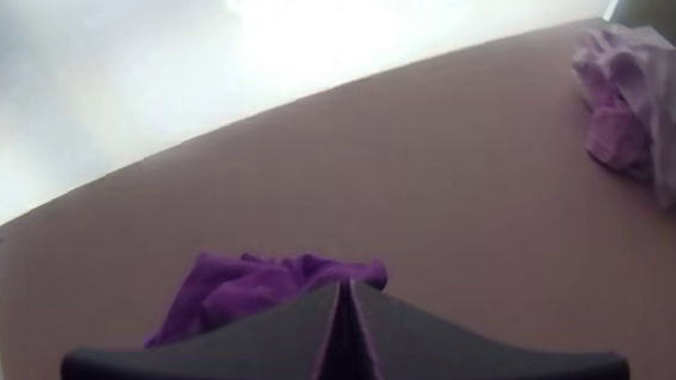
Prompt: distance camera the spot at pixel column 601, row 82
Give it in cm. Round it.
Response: 48 centimeters.

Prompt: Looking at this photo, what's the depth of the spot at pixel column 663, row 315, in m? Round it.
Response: 0.38 meters.

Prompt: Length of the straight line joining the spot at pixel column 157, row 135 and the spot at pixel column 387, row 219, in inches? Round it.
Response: 18 inches.

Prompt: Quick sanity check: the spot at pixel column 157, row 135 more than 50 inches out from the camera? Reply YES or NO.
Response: NO.

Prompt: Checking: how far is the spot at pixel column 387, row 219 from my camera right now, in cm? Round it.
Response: 46 centimeters.

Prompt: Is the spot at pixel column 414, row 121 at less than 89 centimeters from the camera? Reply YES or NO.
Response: YES.

